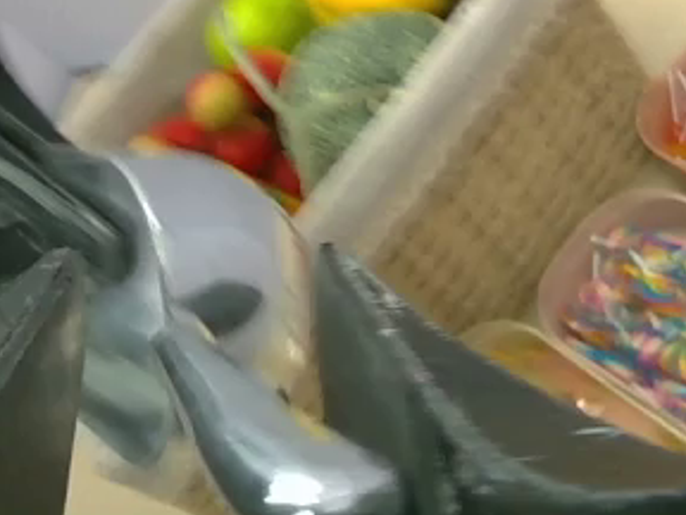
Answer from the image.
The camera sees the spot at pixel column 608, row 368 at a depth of 0.50 m.
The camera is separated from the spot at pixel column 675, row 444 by 0.09 m.
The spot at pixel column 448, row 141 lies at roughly 0.48 m from the camera.
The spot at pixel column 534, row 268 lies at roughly 0.56 m from the camera.
